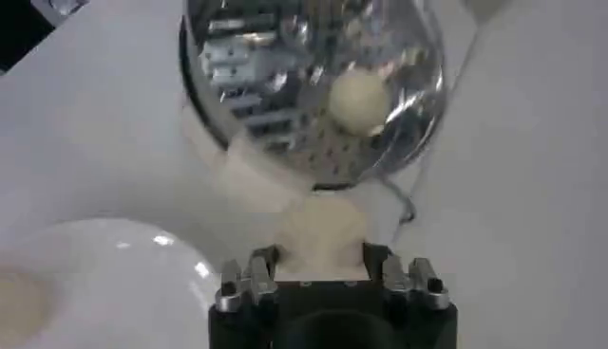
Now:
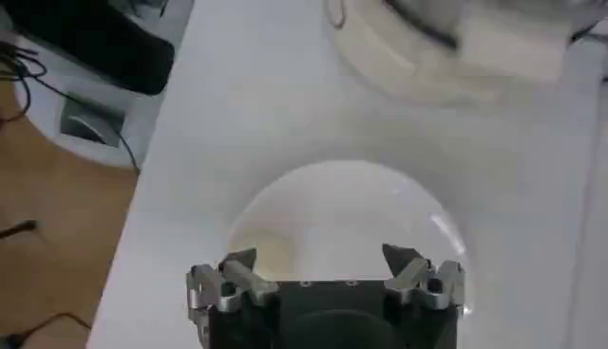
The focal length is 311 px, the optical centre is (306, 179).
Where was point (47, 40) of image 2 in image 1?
out of view
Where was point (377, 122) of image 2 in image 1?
[200, 197]
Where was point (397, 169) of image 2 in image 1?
[203, 245]
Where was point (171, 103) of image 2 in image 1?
out of view
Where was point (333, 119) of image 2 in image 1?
[158, 181]
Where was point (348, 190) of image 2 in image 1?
[140, 252]
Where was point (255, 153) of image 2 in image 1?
[59, 189]
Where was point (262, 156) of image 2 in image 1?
[66, 194]
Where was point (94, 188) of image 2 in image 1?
out of view
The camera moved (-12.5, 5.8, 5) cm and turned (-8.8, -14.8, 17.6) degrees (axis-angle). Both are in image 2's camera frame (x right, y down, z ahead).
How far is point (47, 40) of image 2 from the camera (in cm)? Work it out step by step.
In image 1: out of view, so can't triangulate
Depth by eye ≈ 63.8 cm
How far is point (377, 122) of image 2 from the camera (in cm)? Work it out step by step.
In image 1: (200, 197)
Lens distortion: small
Without the rotation = (200, 197) rotated by (8.8, 14.8, -17.6) degrees = (286, 168)
Parallax in x = 286 - 377 = -91 px
Pixels from centre = 286 - 306 = -20 px
Depth = (focal length × move right - pixels from centre × move ahead) / parallax = (311 × (-12.5) - (-20) × 5) / (-91) = (-3887.5 - (-100)) / (-91) = -3787.5 / (-91) = 41.6 cm
